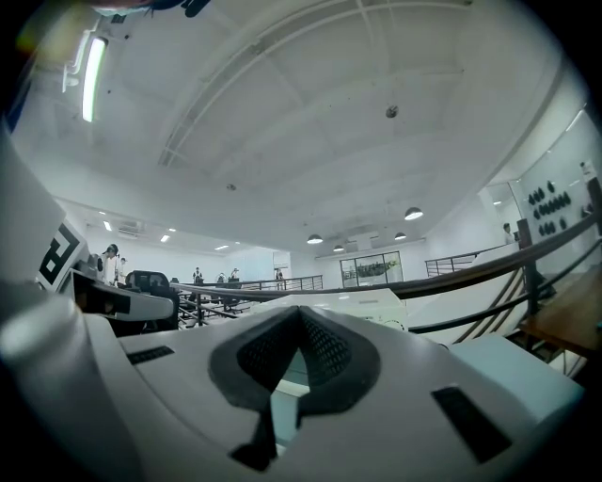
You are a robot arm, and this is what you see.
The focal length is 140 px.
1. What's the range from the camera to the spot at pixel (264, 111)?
Maybe 1.81 m.
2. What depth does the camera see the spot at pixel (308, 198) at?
4.09 m, roughly.
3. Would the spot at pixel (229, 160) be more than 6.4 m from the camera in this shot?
no
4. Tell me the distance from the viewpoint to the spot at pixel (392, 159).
Around 2.74 m.
